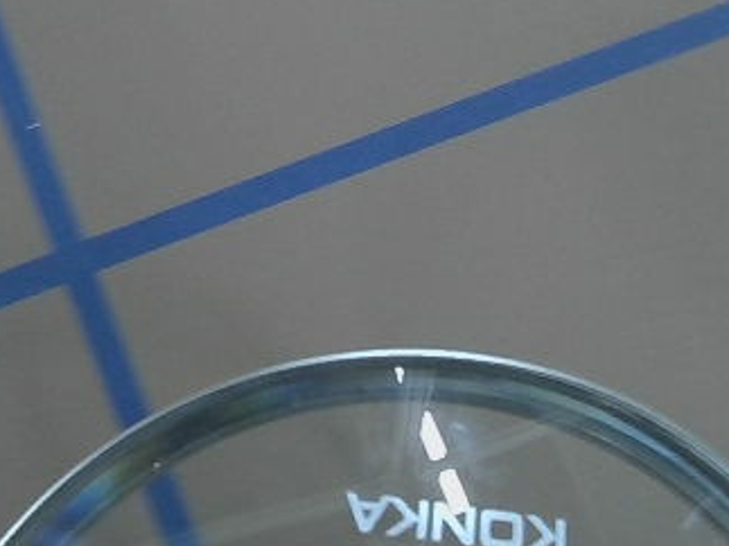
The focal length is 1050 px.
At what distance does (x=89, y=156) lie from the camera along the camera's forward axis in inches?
12.87

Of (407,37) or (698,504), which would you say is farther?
(407,37)

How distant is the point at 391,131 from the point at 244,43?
54mm

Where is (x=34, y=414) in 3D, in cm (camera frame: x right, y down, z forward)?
(-9.9, 4.2, 31.3)

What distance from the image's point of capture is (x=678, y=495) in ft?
0.69

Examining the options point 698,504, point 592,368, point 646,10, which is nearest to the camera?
point 698,504

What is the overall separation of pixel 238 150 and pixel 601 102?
114 mm

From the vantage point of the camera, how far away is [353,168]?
32.7cm

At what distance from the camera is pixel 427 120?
0.33m

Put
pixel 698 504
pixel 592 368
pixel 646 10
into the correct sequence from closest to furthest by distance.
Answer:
pixel 698 504, pixel 592 368, pixel 646 10

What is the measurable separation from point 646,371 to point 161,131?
16.6 cm

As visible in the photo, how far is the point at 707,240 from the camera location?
32.4 centimetres

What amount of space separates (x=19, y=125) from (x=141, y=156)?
0.04 m

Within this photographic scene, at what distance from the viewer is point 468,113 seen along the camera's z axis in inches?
13.00

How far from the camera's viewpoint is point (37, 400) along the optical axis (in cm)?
31.4

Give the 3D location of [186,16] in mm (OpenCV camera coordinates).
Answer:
(-56, -80, 335)

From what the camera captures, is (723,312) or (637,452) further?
(723,312)

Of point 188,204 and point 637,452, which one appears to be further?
point 188,204

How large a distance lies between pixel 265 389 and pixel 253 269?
0.393ft

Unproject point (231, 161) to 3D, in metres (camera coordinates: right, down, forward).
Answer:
(-0.041, -0.034, 0.327)

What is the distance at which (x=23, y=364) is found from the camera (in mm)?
316

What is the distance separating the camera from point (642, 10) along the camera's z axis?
0.34m

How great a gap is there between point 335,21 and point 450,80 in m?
0.04
